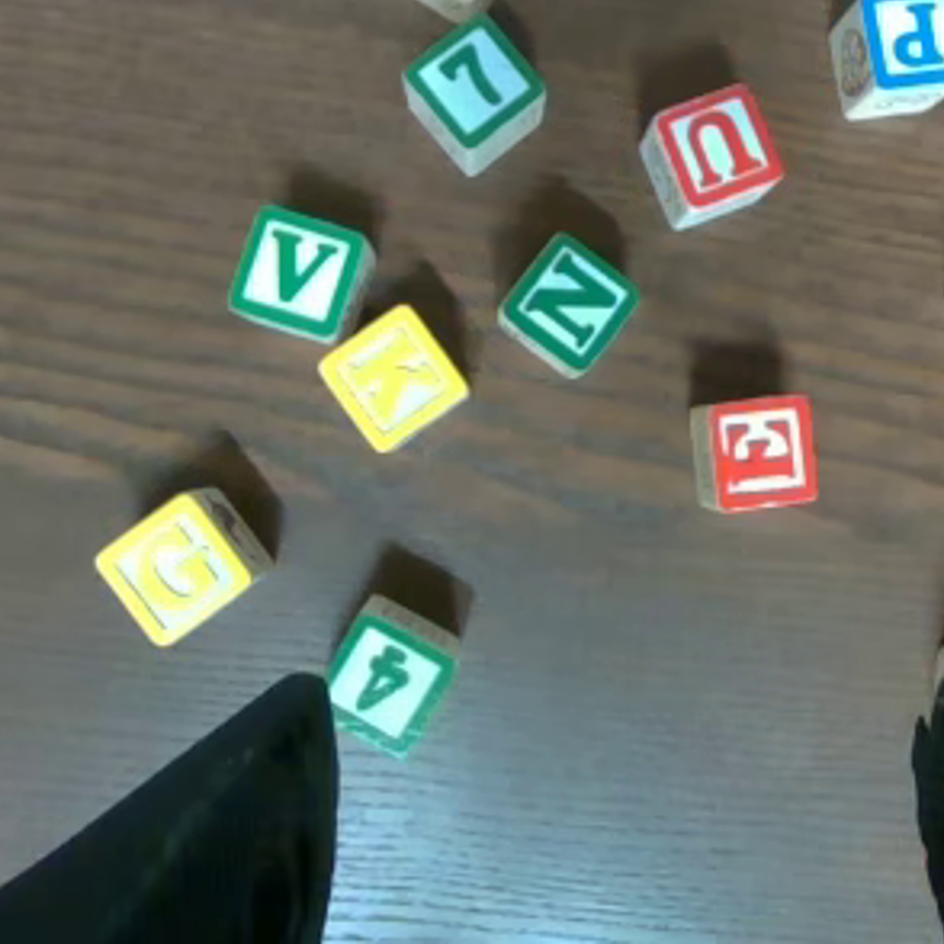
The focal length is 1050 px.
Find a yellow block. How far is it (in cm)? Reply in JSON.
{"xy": [396, 380], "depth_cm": 28.4}
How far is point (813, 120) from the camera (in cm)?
33.6
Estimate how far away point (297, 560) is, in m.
0.307
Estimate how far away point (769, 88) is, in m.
0.335
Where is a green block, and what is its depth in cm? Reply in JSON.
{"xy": [566, 313], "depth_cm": 29.1}
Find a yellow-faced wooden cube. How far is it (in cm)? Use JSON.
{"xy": [187, 557], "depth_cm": 27.4}
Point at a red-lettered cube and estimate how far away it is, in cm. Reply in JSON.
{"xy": [711, 152], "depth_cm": 29.9}
